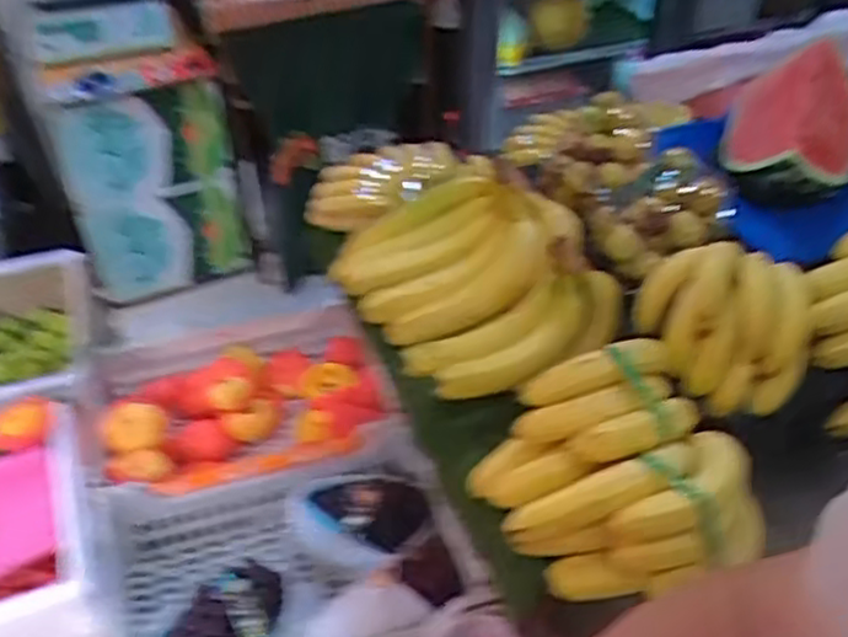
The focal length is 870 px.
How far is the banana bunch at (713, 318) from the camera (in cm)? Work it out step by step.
Edge pixels: (634, 326), (814, 326)
True size: about 18.6 cm
Apparent size = 814 - 634 = 180 px
Distance from the camera = focal length * true size / apparent size = 870 * 18.6 / 180 = 89.9 cm
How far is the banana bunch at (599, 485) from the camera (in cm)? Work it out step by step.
Edge pixels: (537, 376), (689, 577)
True size: about 23.2 cm
Apparent size = sqrt((689 - 537)^2 + (577 - 376)^2) = 252 px
Distance from the camera = focal length * true size / apparent size = 870 * 23.2 / 252 = 80.1 cm
